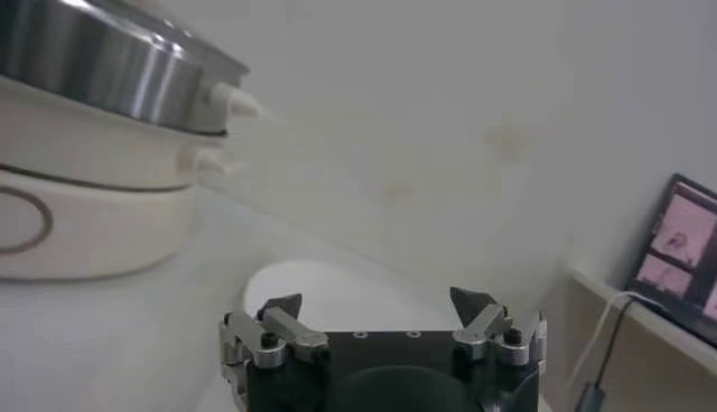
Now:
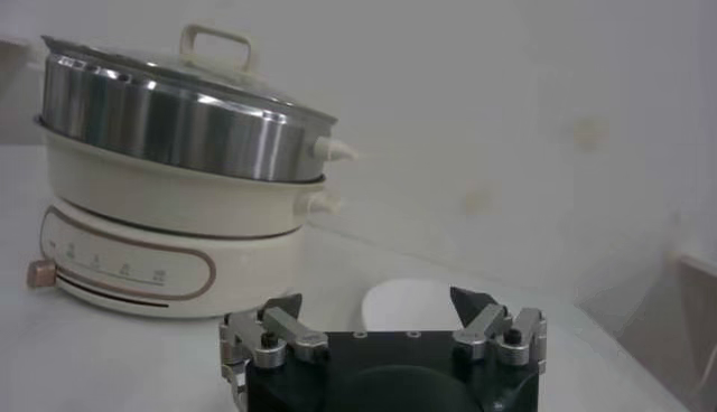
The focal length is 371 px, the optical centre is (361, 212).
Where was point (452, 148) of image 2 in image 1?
[380, 133]
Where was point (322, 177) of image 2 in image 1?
[223, 132]
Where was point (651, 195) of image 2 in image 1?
[554, 210]
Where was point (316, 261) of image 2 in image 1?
[212, 230]
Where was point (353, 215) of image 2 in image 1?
[266, 187]
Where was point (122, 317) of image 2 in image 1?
out of view
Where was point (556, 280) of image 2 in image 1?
[459, 280]
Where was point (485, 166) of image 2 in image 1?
[410, 157]
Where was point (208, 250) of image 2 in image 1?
[45, 194]
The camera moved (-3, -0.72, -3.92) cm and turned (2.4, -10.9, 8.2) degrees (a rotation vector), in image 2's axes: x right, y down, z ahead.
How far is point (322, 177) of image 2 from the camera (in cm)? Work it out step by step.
In image 1: (223, 132)
Lens distortion: small
Without the rotation = (223, 132) rotated by (-2.4, 10.9, -8.2) degrees = (291, 166)
Shift in x = 291 - 322 = -31 px
Pixels from centre = 291 - 361 = -70 px
Depth = (focal length * move right - pixels from centre * move ahead) / shift = (371 * (-3) - (-70) * (-3.92)) / (-31) = (-1113 - 274.4) / (-31) = -1387.4 / (-31) = 44.8 cm
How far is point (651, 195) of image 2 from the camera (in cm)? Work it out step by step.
In image 1: (554, 210)
Lens distortion: small
Without the rotation = (554, 210) rotated by (-2.4, 10.9, -8.2) degrees = (653, 190)
Shift in y = 190 - 195 = -5 px, too small to triangulate
Depth by eye: about 68.3 cm
